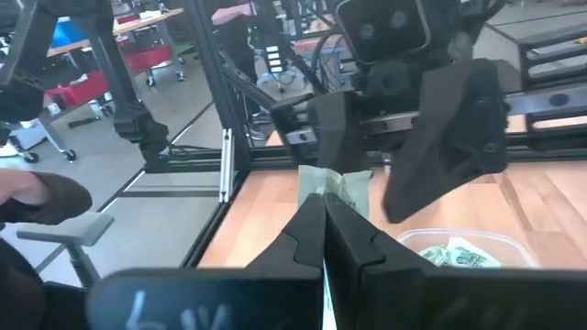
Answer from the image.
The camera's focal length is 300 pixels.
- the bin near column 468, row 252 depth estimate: 0.35 metres
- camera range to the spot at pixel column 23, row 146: 3.05 metres
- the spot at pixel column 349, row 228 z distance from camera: 0.08 metres
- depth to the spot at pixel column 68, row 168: 2.79 metres
